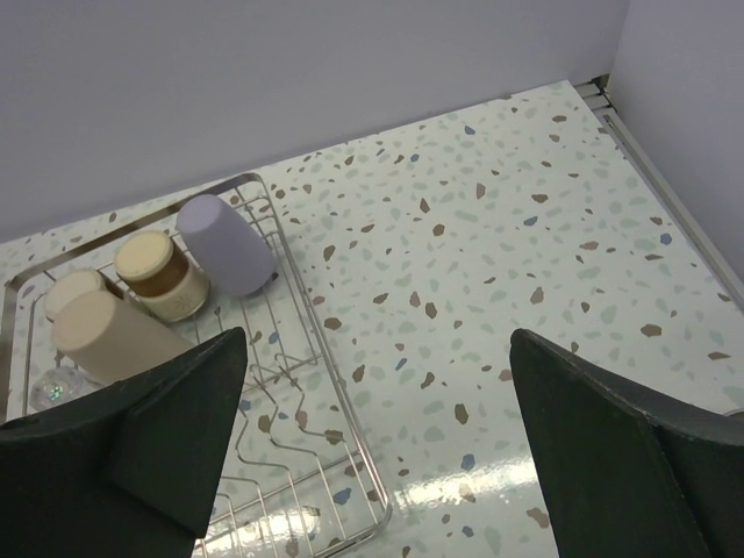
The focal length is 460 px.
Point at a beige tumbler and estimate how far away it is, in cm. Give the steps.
Position in the image: (114, 342)
Edge pixels: (94, 375), (137, 311)
Span in pixels = √((137 − 94)² + (375 − 311)²) = 77 px
Actual span ≈ 6.6 cm
Distance = focal length × actual span / span in pixels = 460 × 6.6 / 77 = 39.4 cm
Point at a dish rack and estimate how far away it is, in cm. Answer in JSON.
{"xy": [300, 493], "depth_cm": 43.2}
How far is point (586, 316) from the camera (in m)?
0.472
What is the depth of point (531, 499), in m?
0.393
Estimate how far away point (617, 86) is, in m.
0.661
